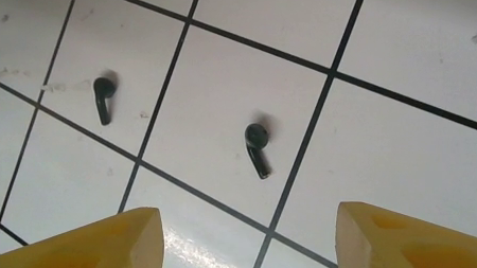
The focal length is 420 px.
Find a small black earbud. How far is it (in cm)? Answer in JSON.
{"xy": [105, 89], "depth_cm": 28.8}
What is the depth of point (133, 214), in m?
0.08
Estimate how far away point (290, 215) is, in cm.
24.1
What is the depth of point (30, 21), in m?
0.33
